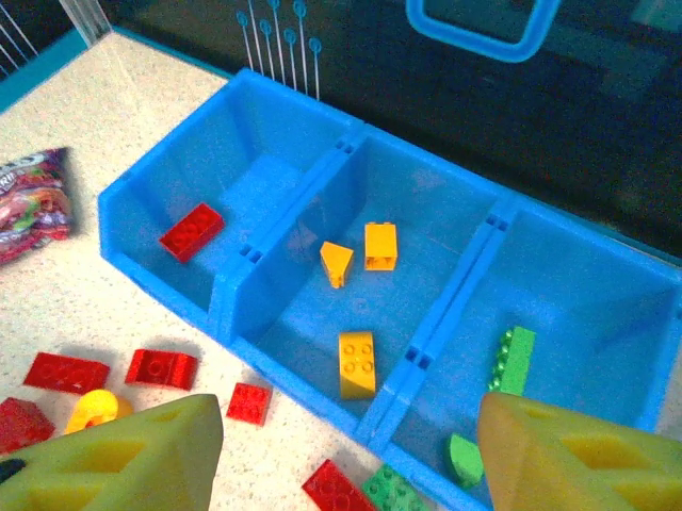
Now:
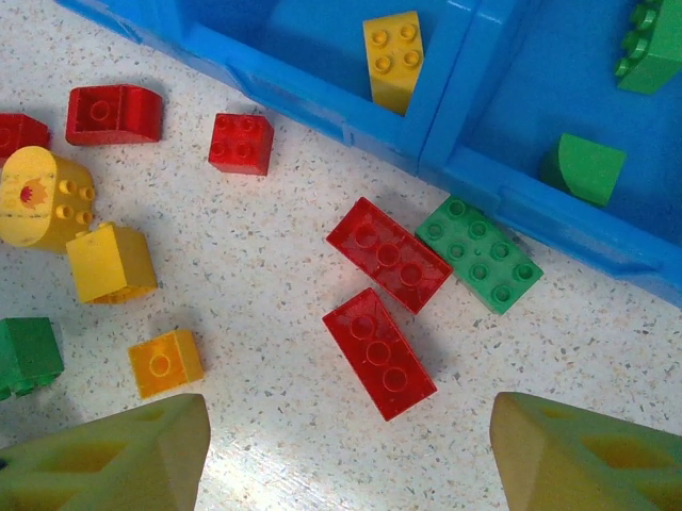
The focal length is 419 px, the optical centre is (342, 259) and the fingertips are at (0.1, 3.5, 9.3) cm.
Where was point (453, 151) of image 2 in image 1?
[386, 446]
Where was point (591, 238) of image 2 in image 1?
out of view
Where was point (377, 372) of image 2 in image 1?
out of view
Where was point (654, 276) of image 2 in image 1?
out of view
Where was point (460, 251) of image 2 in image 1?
[389, 504]
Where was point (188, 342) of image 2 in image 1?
out of view
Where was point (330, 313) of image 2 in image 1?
out of view
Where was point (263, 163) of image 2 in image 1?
[262, 418]
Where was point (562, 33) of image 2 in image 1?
[457, 357]
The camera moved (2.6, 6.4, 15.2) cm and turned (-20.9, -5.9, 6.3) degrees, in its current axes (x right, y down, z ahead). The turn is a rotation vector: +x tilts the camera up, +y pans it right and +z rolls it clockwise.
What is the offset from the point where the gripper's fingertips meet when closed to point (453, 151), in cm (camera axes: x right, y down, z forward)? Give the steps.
Same point in image 1: (386, 446)
Lens distortion: small
With the camera's turn undone = (386, 446) rotated by (20.9, 5.9, -6.3) degrees = (436, 276)
Parallax in y = 276 - 151 = 125 px
Pixels from centre = 276 - 259 = 17 px
Depth = (focal length * move down - pixels from centre * move ahead) / parallax = (419 * 6.4 - 17 * 15.2) / 125 = (2681.6 - 258.4) / 125 = 2423.2 / 125 = 19.4 cm
Right of the camera = (x - centre x) * depth / focal length = (453 - 342) * 19.4 / 419 = 5.1 cm
Down from the camera = (y - centre y) * depth / focal length = (151 - 259) * 19.4 / 419 = -5.0 cm
From the fingertips = (right, down, depth) - fingertips = (5.1, -5.0, 19.4) - (0.1, 3.5, 9.3) = (5.0, -8.5, 10.1) cm
Would closing now pinch that exact spot? no
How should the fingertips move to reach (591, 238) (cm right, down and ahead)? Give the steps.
Same point in image 1: out of view, so can't triangulate
Depth by eye: about 17.9 cm
Right of the camera: about 10.8 cm
Down from the camera: about -0.9 cm
From the fingertips = (right, down, depth) - fingertips = (10.8, -0.9, 17.9) - (0.1, 3.5, 9.3) = (10.7, -4.4, 8.6) cm
Would closing now pinch that exact spot? no
